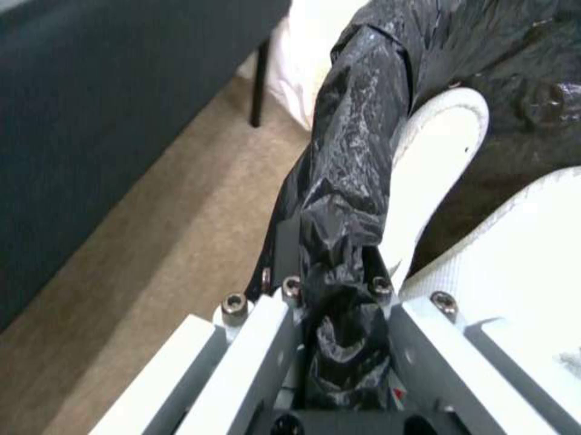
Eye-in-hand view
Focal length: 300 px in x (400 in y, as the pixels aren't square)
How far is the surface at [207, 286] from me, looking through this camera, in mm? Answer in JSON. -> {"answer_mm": 464}
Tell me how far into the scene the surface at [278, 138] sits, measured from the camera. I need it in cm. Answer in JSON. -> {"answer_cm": 63.8}
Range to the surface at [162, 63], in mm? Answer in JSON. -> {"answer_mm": 270}
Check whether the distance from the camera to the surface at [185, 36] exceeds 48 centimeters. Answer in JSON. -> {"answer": false}
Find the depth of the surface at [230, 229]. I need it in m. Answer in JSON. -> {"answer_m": 0.517}
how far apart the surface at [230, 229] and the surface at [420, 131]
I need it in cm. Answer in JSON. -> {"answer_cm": 39.3}
